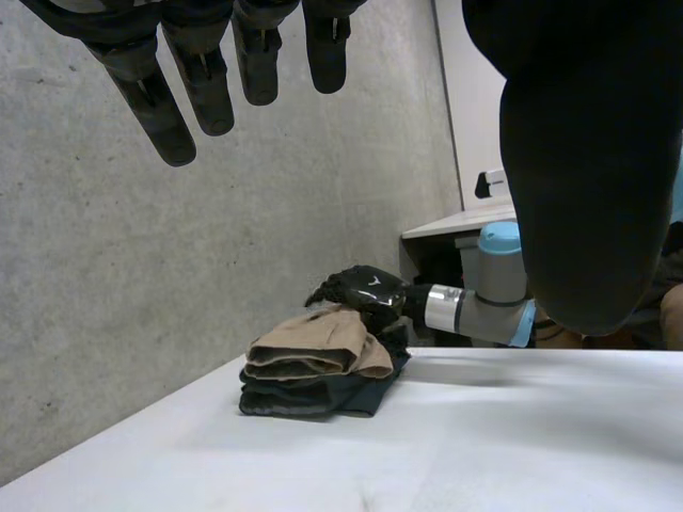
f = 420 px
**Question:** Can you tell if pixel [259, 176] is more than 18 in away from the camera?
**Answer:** Yes.

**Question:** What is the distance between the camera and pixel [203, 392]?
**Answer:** About 76.8 cm.

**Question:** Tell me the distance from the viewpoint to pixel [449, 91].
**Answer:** About 254.9 cm.

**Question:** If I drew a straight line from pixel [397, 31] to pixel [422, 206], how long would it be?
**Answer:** About 84.9 cm.

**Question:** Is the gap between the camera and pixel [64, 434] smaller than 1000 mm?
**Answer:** Yes.

